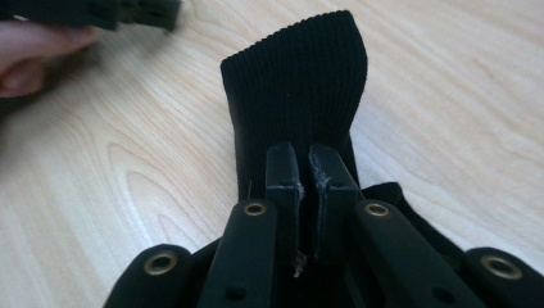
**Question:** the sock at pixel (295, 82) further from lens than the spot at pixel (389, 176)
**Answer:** nope

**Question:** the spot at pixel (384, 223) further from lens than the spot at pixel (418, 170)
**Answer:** nope

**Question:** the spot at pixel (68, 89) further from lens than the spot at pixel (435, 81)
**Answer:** yep

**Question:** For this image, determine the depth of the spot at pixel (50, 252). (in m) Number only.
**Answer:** 0.169

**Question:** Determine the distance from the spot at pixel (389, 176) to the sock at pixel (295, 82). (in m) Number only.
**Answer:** 0.089

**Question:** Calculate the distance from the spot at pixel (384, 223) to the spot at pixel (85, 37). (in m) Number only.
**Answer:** 0.216

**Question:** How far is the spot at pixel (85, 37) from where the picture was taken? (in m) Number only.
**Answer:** 0.187

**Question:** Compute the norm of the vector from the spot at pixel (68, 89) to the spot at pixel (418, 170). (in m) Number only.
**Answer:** 0.263

